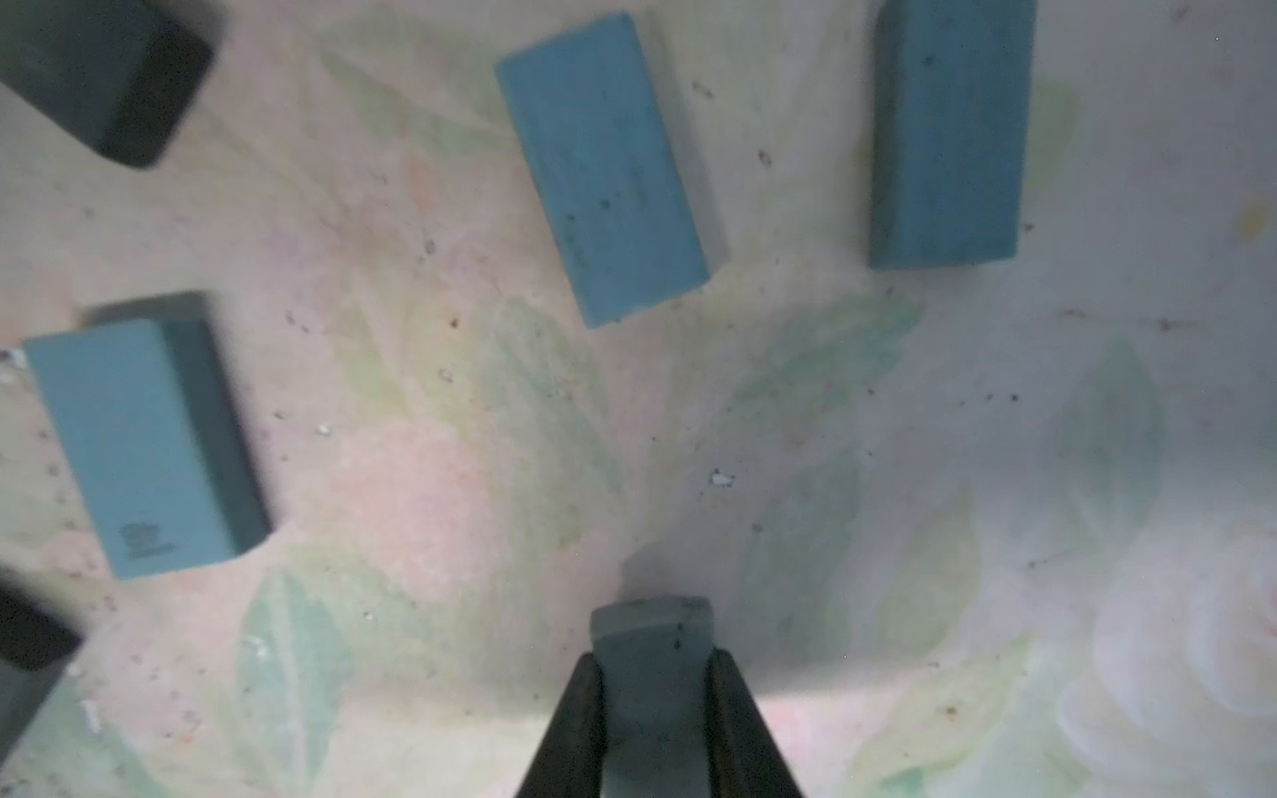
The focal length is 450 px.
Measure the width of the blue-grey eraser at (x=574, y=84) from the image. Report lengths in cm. around 2.4 cm
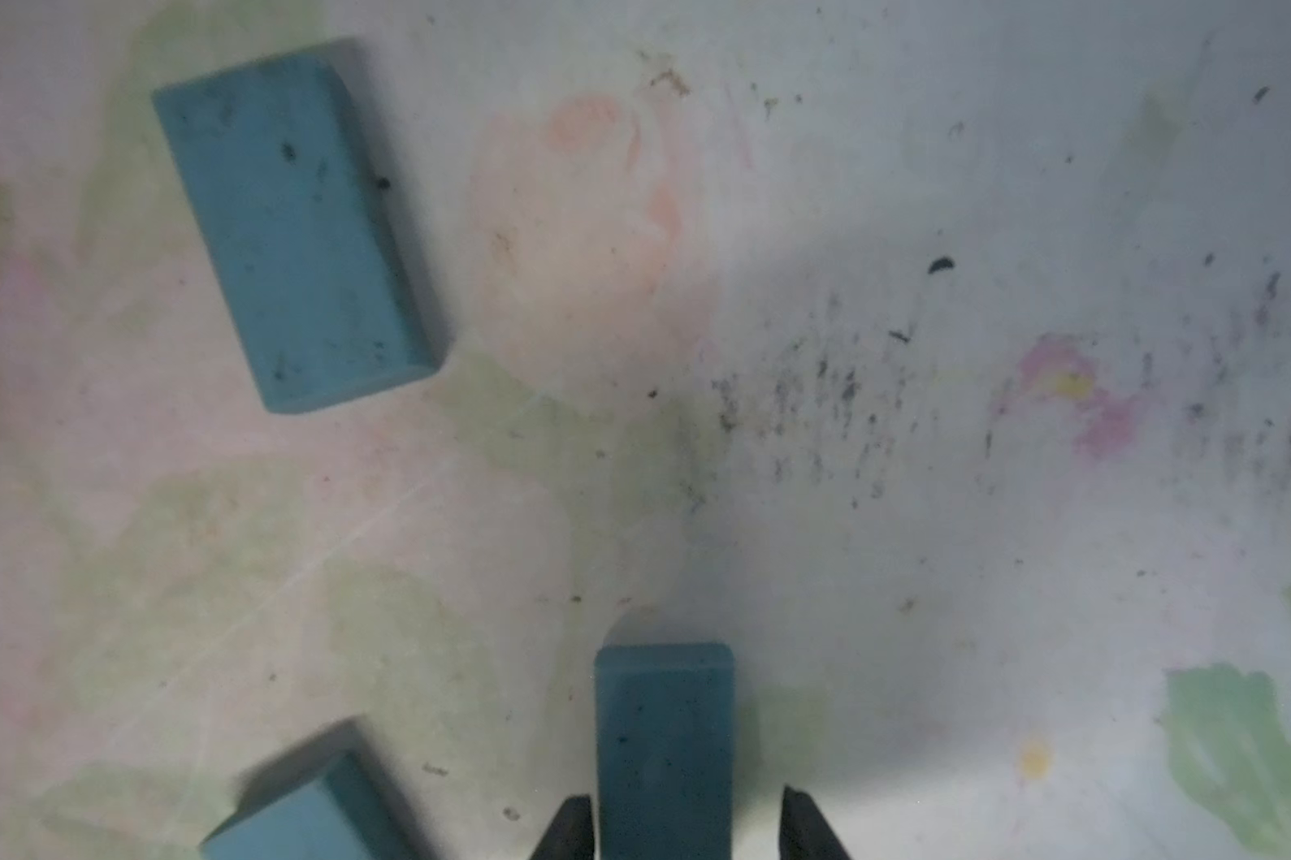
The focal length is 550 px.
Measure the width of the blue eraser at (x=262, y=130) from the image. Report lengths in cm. around 2.6 cm
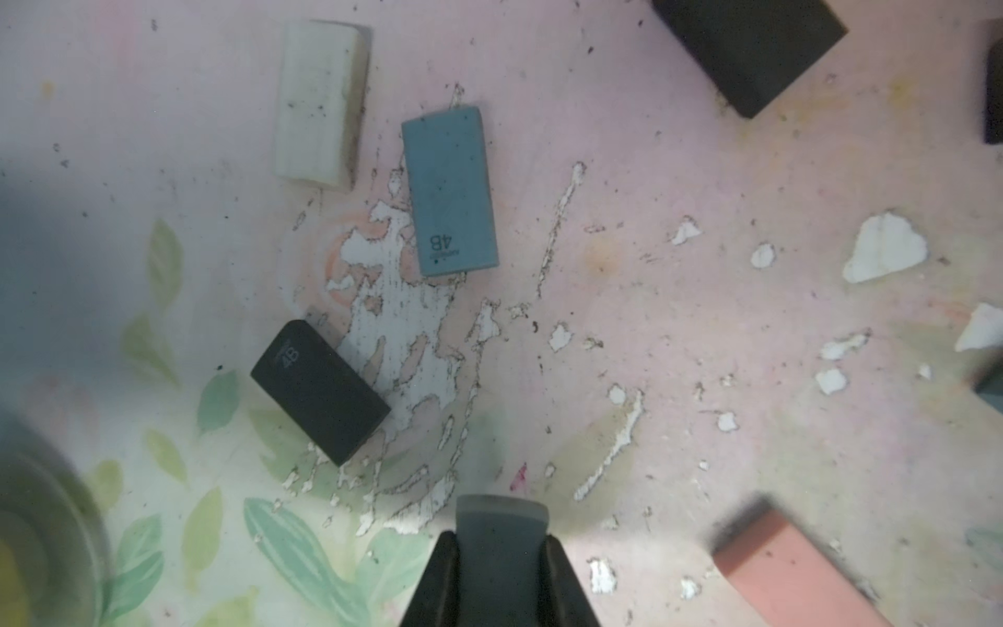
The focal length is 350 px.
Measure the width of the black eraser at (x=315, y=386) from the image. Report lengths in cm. around 2.5 cm
